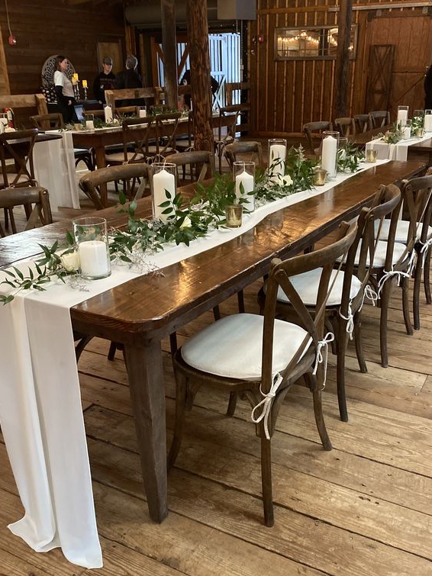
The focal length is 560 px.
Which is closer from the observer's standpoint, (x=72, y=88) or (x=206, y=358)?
(x=206, y=358)

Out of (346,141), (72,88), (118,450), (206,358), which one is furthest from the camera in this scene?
(72,88)

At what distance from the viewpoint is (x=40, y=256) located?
2.00m

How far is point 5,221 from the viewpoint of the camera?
5.00 m

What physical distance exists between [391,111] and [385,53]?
102 centimetres

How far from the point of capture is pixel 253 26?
37.5 feet

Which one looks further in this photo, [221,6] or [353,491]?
[221,6]

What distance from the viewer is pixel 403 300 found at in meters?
2.98

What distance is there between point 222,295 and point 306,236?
61cm

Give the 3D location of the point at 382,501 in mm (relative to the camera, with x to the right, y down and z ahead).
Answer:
(574, 736, 1891)

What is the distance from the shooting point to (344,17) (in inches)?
292

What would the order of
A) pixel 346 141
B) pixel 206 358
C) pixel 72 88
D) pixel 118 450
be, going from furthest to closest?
pixel 72 88 → pixel 346 141 → pixel 118 450 → pixel 206 358

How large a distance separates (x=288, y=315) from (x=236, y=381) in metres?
0.63

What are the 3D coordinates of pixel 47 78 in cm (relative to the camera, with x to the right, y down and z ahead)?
(-327, -406, 1131)

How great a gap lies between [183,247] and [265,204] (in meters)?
0.73

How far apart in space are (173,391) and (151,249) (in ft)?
2.86

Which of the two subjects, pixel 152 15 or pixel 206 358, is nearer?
pixel 206 358

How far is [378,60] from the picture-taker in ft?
34.4

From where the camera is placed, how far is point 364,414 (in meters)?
2.37

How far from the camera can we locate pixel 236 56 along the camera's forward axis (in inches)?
468

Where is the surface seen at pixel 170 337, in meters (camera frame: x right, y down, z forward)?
(-0.23, 0.25, 2.85)

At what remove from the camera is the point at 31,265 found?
6.21 ft

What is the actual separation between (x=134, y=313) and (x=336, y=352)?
1148mm
